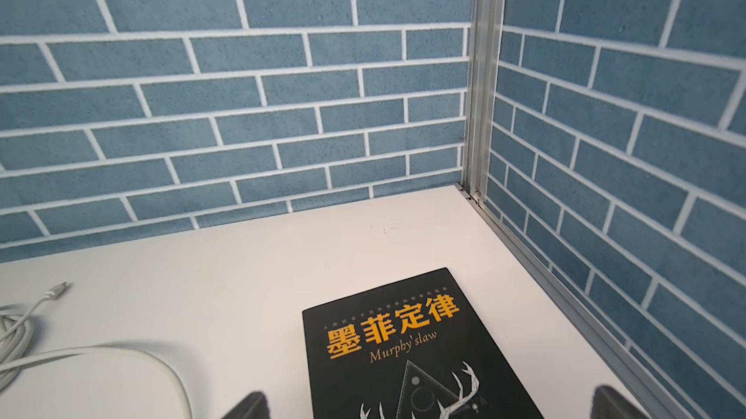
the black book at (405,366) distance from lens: 26.3 centimetres
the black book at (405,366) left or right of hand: left
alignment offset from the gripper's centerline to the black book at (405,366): left by 1.3 centimetres; down by 13.3 centimetres
